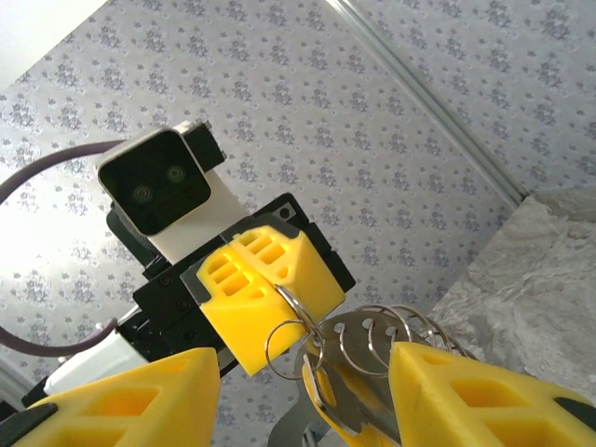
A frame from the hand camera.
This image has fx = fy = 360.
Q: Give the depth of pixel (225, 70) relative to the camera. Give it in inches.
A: Roughly 31 inches.
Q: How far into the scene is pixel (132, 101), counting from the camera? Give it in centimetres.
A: Roughly 74 centimetres.
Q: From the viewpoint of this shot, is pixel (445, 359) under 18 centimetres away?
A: Yep.
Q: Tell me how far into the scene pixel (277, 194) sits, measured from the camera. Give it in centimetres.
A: Roughly 79 centimetres.
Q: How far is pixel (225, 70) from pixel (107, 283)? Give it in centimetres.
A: Roughly 51 centimetres.
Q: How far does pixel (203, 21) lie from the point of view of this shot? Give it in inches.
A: Roughly 30 inches.
